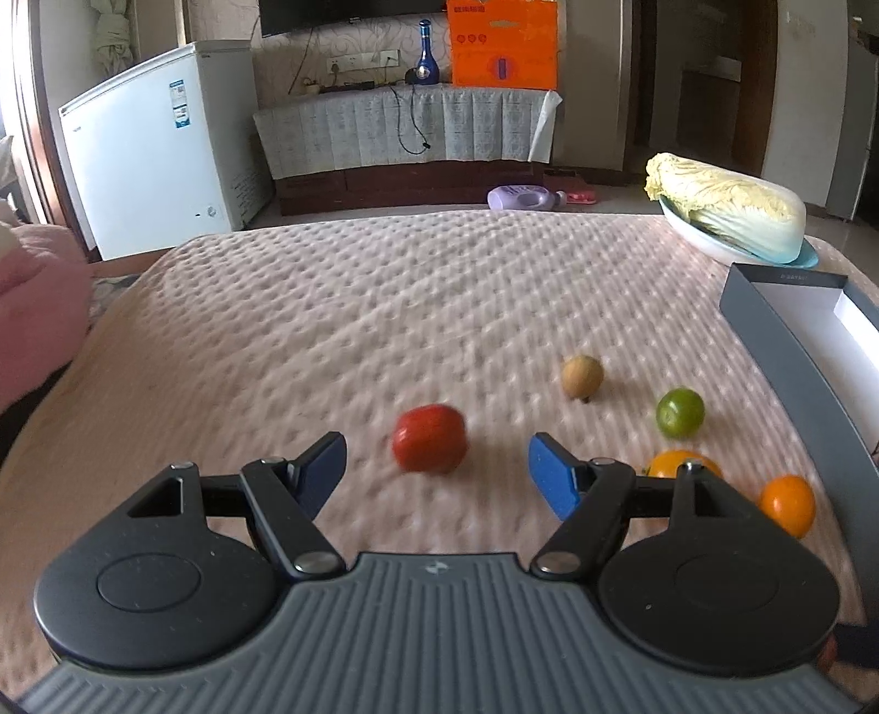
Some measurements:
Which vertical edge of the picture, left or right, is furthest from the plate at pixel <703, 243>?
=> left
If the robot shifts sideways to the camera's right, does it go toward or away from the plate at pixel <703, 243>?
=> toward
